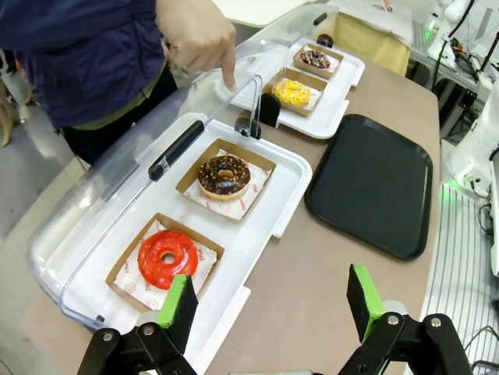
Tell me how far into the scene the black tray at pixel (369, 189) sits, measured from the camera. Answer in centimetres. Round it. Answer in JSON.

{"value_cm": 55}

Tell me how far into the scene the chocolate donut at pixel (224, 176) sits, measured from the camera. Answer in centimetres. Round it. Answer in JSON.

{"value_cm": 50}

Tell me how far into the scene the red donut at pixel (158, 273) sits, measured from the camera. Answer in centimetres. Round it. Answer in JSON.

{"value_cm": 39}

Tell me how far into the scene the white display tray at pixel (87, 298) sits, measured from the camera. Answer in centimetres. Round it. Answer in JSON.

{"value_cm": 37}

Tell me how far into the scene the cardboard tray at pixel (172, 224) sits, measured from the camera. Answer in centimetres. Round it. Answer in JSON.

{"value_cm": 45}

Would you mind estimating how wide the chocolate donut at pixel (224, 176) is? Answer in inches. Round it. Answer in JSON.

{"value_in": 4}

